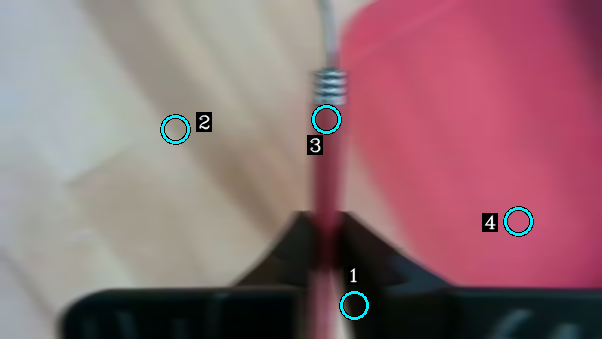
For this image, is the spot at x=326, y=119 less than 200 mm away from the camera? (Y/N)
Y
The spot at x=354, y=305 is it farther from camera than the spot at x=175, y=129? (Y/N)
N
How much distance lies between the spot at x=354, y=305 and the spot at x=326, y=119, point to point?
53 mm
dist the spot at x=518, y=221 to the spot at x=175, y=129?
237 mm
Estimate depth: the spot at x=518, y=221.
213 mm
